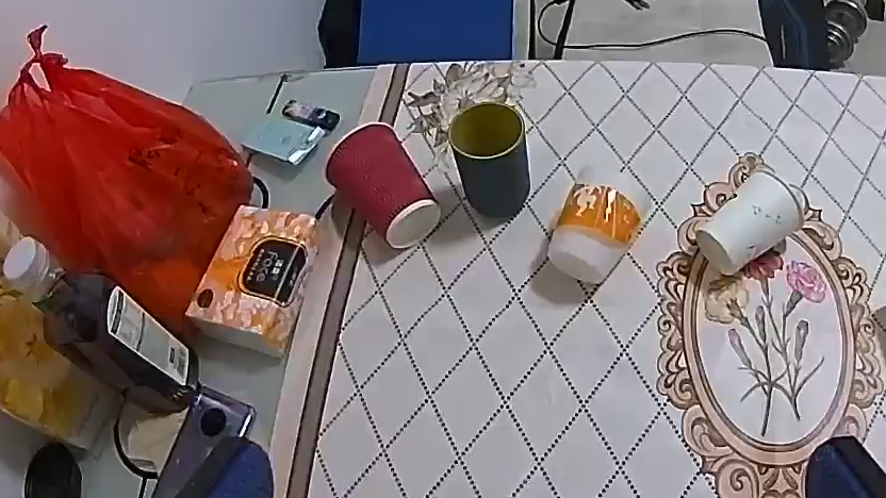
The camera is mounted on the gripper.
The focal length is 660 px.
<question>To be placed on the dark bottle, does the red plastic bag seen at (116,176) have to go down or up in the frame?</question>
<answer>down</answer>
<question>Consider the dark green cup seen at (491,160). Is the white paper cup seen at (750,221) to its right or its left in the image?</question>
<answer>right</answer>
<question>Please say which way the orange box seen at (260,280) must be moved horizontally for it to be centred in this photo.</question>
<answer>right</answer>
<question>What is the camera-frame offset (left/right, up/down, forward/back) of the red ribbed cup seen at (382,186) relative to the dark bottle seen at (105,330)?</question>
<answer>20.0 cm to the right, then 12.4 cm up, then 16.3 cm forward</answer>
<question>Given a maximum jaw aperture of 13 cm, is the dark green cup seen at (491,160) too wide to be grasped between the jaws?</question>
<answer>nope</answer>
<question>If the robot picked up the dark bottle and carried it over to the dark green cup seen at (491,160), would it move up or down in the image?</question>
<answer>up</answer>
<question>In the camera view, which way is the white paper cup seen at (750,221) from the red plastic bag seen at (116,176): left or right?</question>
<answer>right</answer>
